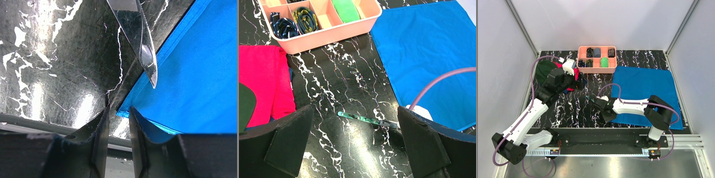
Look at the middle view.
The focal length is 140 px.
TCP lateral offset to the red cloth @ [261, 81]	234 mm to the left
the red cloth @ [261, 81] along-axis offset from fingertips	157 mm
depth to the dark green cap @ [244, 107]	315 mm
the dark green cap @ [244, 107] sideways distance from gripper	249 mm to the left
